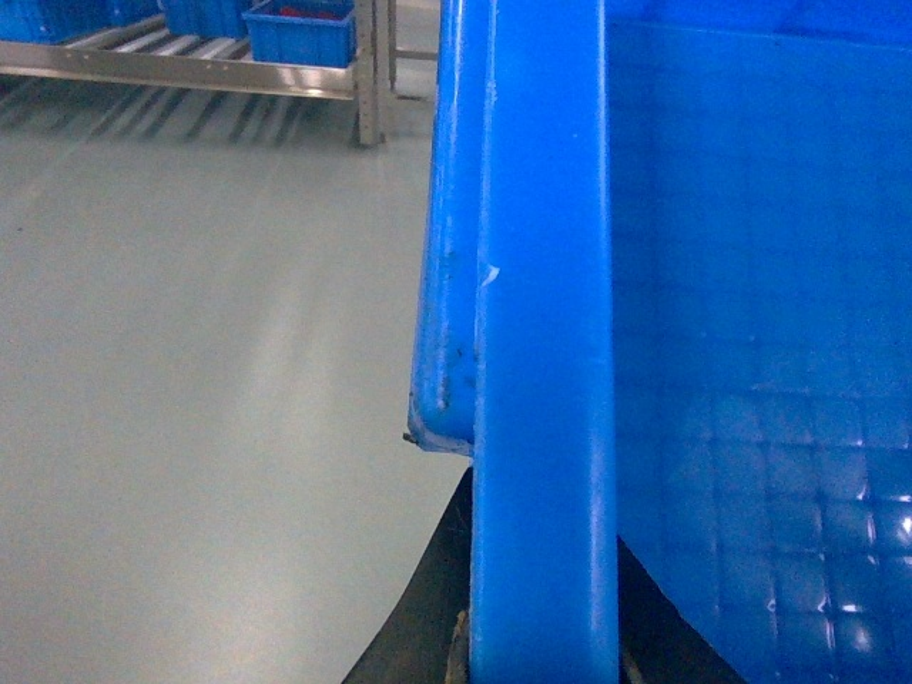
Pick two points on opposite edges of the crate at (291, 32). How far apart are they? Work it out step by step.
Actual size ~ 33.3 cm
Edge pixels: (249, 30), (354, 35)
Size in pixels = sqrt((354 - 249)**2 + (35 - 30)**2) = 105 px
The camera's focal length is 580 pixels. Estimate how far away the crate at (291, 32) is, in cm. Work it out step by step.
Depth = focal length * actual size / size in pixels = 580 * 33.3 / 105 = 183.9 cm
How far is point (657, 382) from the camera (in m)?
0.23
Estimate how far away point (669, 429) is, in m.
0.23
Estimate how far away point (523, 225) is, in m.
0.07
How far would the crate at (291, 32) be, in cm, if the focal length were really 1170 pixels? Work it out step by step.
Depth = focal length * actual size / size in pixels = 1170 * 33.3 / 105 = 371.1 cm
